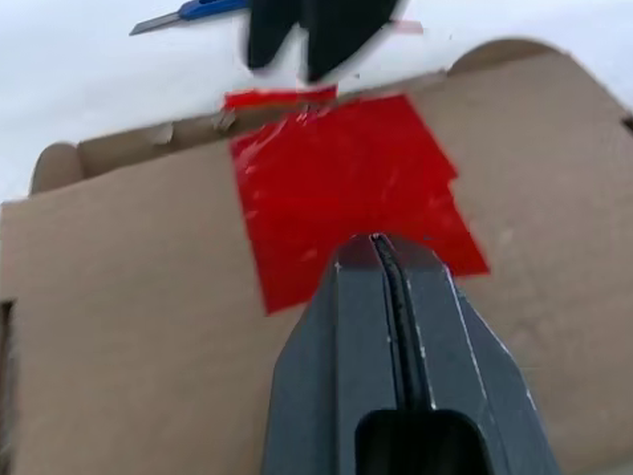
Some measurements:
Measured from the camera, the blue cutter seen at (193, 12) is 0.290 meters away.
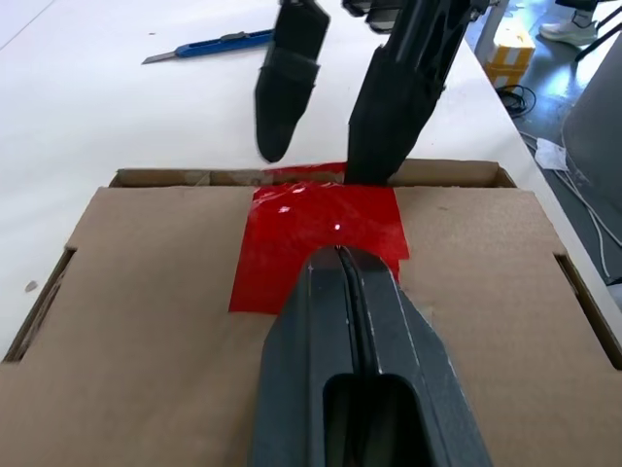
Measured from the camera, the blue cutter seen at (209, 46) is 0.327 meters away.
